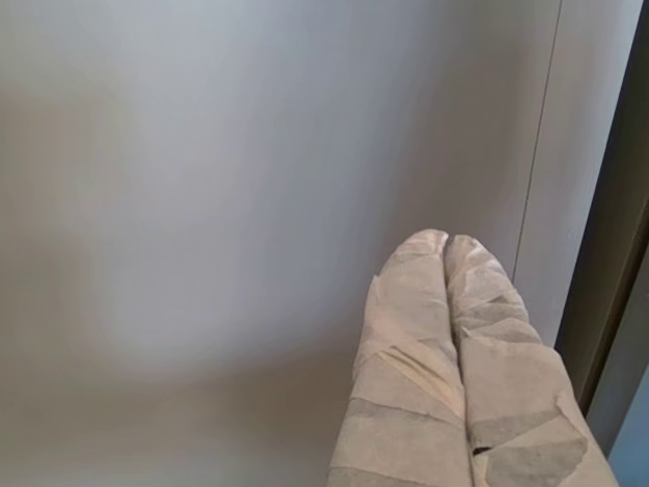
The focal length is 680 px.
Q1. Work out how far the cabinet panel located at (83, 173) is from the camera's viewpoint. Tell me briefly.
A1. Close to 37.6 centimetres.

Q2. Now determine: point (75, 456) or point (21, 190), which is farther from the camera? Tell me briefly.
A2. point (75, 456)

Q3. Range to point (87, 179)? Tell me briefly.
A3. Close to 38.0 centimetres.

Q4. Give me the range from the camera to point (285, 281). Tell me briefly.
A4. The camera is 47.7 centimetres from point (285, 281).

